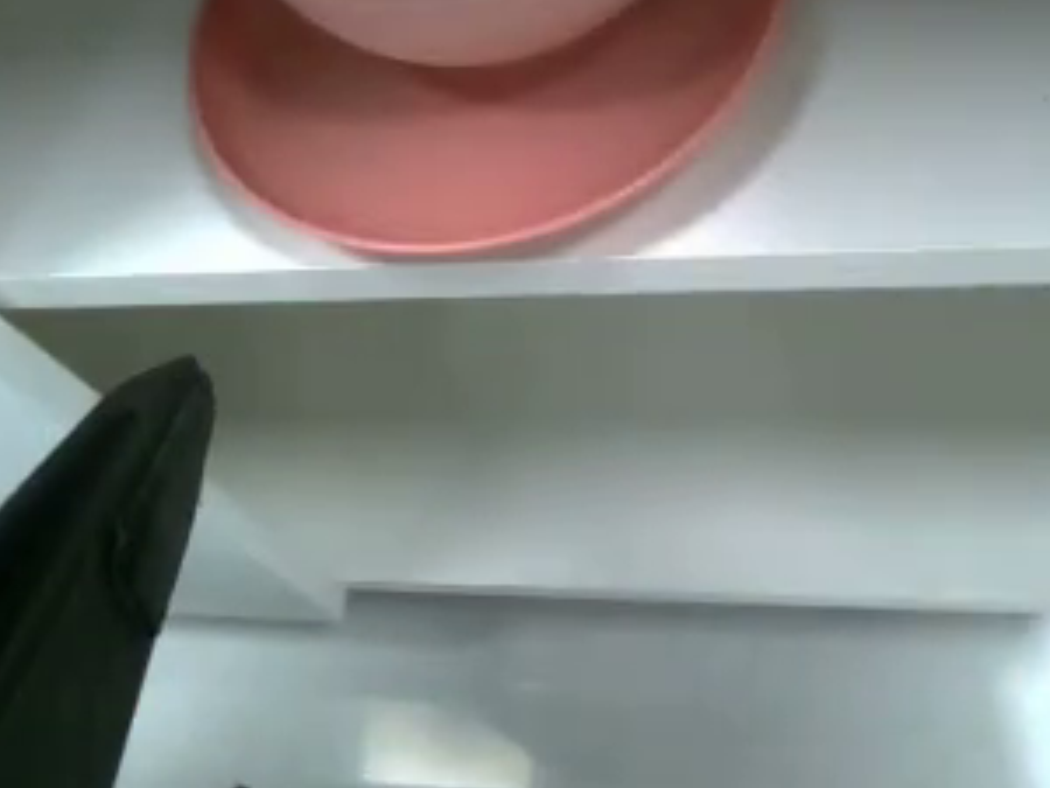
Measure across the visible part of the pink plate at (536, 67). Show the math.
True size ≈ 15.3 cm
Endpoints: (204, 138), (779, 16)
Apparent size = sqrt((779 - 204)^2 + (138 - 16)^2) = 588 px
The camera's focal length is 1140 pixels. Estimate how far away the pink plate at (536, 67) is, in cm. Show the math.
Distance from the camera = focal length * true size / apparent size = 1140 * 15.3 / 588 = 29.7 cm
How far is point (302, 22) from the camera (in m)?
0.311
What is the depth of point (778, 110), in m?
0.288
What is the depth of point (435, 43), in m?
0.266
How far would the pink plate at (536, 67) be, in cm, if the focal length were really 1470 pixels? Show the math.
Distance from the camera = focal length * true size / apparent size = 1470 * 15.3 / 588 = 38.2 cm
